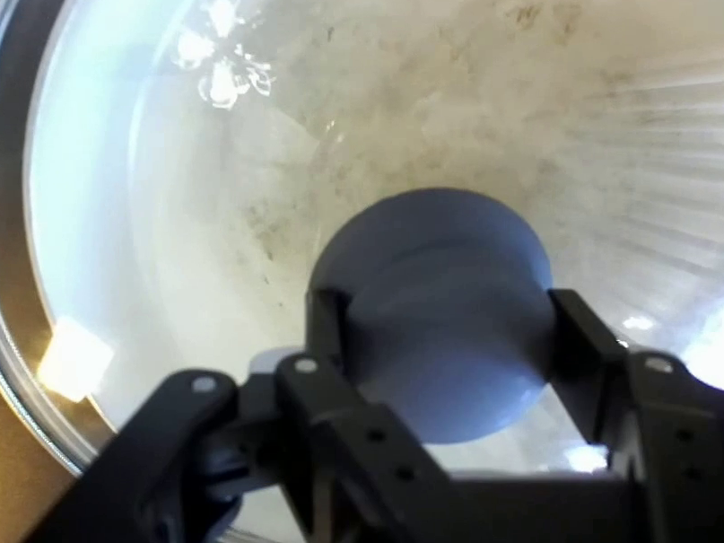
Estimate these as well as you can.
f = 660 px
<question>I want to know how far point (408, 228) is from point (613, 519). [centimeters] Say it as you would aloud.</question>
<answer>eight centimetres</answer>
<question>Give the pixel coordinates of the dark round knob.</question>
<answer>(446, 392)</answer>
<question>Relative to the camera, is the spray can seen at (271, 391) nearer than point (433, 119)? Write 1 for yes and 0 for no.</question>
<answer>spray can not found</answer>
